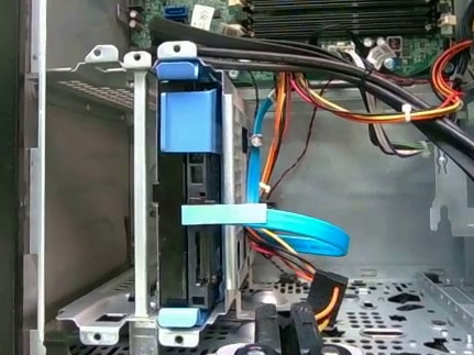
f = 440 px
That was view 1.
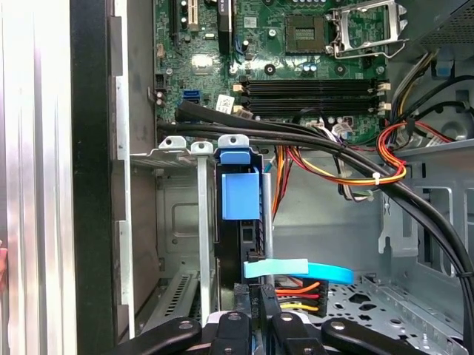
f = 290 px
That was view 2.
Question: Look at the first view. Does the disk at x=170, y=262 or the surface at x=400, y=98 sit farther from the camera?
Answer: The surface at x=400, y=98.

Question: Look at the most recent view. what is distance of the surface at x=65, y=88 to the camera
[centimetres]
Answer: Roughly 32.0 cm.

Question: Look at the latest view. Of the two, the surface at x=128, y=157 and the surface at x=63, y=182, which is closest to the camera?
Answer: The surface at x=128, y=157.

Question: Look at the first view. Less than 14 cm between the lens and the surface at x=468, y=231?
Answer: No.

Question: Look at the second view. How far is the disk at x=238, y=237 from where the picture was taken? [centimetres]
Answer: Roughly 16.9 cm.

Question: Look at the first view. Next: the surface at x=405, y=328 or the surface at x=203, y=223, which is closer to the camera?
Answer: The surface at x=203, y=223.

